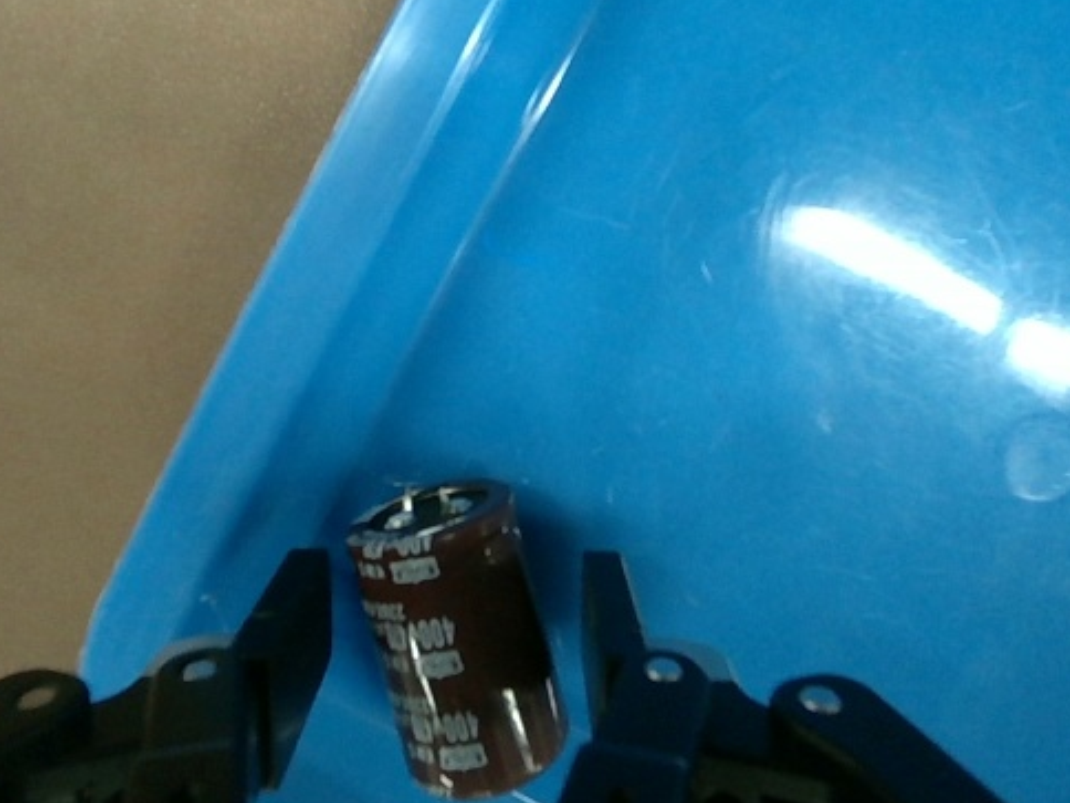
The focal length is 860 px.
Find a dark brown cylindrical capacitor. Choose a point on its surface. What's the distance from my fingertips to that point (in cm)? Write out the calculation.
Where the fingertips would meet: pixel (452, 625), depth ≈ 16.4 cm
Dark brown cylindrical capacitor: pixel (456, 635), depth ≈ 13.5 cm
Ahead = object depth − fingertip depth = 13.5 − 16.4 = -2.9 cm
Right of the fingertips ≈ 0.2 cm
Down from the fingertips ≈ -0.9 cm
Distance = √(ahead² + right² + down²) = √((-2.9)² + 0.2² + (-0.9)²) = 3.0 cm
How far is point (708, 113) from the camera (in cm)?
15.4
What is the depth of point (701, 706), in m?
0.11
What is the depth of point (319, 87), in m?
0.16
